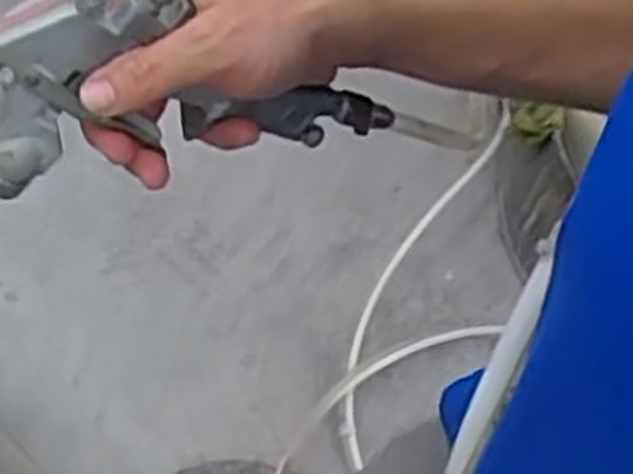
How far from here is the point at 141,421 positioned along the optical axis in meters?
1.396

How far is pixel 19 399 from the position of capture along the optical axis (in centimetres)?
137.8

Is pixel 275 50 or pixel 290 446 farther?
pixel 290 446

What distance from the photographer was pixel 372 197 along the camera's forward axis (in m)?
1.511

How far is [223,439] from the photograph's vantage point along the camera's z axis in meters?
1.404

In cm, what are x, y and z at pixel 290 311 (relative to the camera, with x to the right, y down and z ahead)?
(-3.7, 10.2, 146.7)

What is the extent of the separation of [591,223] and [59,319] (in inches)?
46.85

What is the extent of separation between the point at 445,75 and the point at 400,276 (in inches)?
39.63

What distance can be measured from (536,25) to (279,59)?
114mm

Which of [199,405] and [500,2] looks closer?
[500,2]

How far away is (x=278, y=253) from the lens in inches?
58.87

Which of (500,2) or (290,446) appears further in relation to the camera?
(290,446)

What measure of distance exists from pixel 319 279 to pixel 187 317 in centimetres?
18.8

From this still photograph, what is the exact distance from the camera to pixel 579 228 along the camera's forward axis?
0.334 meters

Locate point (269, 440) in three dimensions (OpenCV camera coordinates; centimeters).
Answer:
(-6.2, 26.5, 140.1)

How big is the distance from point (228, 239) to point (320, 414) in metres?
0.277

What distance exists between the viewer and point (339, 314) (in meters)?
1.457

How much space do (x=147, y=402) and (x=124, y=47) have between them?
1.022m

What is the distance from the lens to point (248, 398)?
1.422 meters

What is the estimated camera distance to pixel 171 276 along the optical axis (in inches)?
57.94

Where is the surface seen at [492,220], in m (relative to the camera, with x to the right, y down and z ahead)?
(0.253, -0.023, 1.601)
